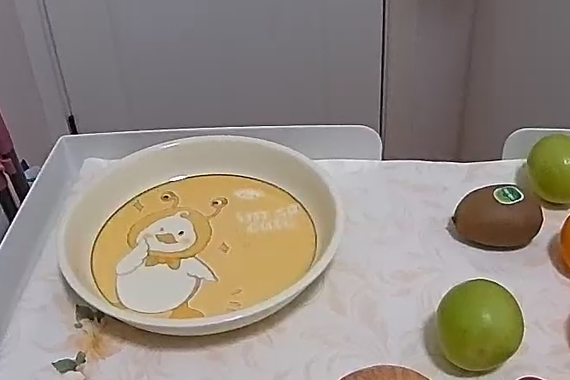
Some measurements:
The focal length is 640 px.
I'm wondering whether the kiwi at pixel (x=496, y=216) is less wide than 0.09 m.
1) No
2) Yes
2) Yes
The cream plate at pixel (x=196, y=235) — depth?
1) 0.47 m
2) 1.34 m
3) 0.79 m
1) 0.47 m
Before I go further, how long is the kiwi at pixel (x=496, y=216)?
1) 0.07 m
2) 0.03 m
1) 0.07 m
